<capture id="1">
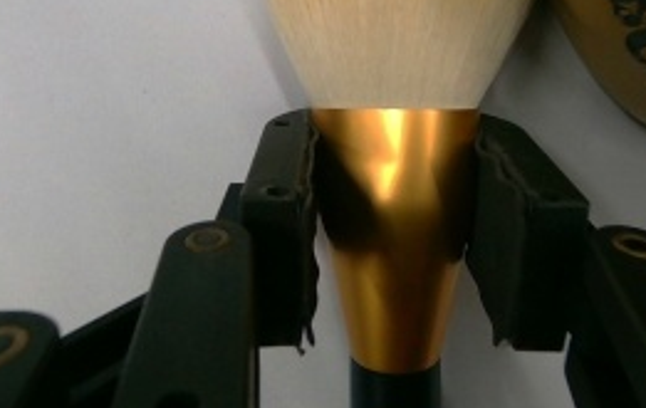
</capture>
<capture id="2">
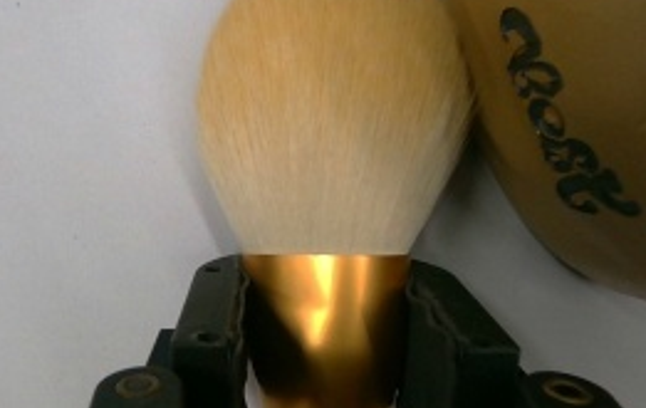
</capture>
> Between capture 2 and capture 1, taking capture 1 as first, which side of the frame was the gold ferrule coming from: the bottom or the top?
the top
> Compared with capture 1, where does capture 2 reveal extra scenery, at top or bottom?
top
